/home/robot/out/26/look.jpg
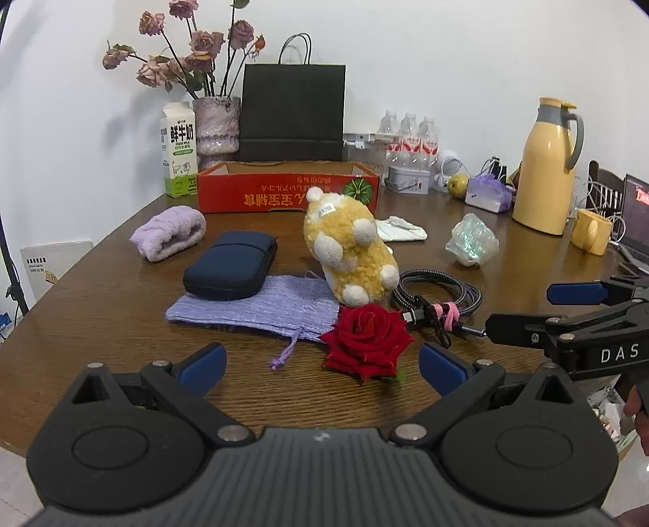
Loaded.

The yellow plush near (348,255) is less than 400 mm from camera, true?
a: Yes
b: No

a

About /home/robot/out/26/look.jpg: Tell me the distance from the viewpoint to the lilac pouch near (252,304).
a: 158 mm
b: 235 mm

b

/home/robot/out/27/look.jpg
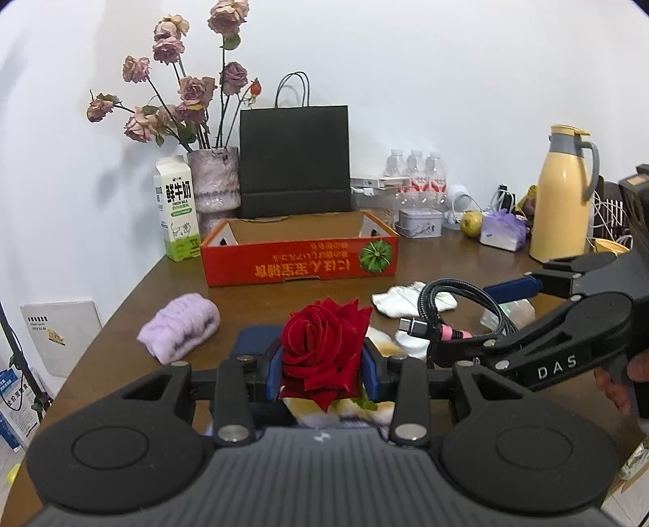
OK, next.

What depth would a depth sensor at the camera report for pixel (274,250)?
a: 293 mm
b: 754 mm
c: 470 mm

c

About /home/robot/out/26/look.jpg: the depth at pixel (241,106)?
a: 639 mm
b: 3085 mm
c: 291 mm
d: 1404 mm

a

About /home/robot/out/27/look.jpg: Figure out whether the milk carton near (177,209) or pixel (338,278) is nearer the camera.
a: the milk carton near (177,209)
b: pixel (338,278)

b

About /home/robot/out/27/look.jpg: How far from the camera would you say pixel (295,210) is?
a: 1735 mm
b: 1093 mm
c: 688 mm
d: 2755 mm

c

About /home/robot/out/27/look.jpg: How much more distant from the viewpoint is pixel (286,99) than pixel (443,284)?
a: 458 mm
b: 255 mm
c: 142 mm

a

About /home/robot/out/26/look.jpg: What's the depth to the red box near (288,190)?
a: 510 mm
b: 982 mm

a

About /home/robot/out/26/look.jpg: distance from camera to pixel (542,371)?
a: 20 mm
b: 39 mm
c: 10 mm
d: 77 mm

d

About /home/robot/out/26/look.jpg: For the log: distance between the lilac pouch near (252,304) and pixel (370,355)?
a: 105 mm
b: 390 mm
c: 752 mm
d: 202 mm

a

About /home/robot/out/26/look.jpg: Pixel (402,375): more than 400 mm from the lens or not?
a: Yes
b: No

b

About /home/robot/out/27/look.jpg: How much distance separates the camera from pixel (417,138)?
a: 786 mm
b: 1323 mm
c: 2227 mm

a

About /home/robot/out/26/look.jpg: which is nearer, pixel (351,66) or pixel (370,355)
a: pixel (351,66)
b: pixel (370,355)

b

